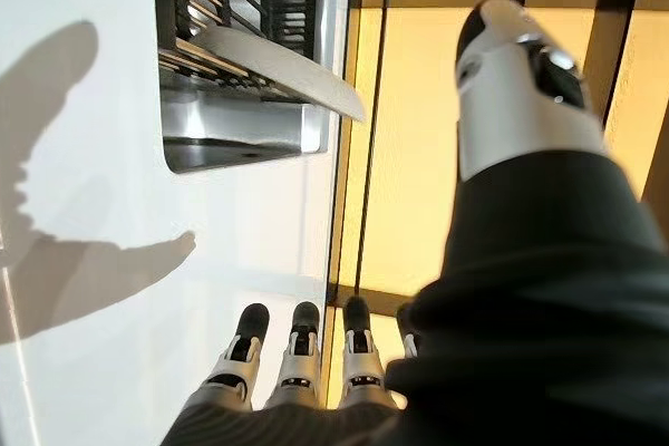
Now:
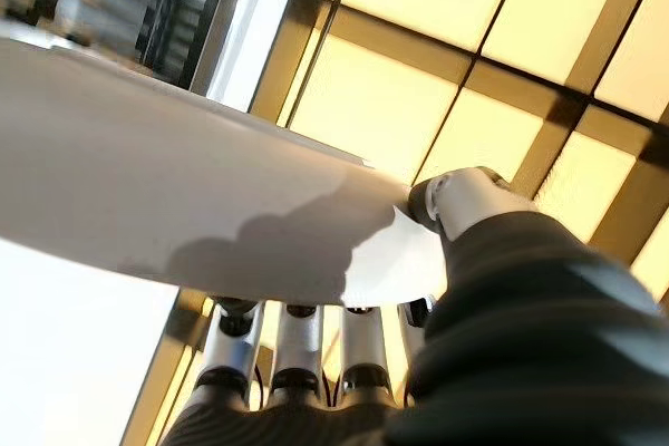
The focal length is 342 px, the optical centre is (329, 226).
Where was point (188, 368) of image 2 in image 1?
hidden
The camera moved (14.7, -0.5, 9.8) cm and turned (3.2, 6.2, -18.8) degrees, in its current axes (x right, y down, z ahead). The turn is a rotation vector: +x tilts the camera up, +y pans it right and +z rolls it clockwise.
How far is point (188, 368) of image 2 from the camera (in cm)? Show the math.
Match in image 1: hidden, so can't triangulate
Depth ≈ 64.5 cm
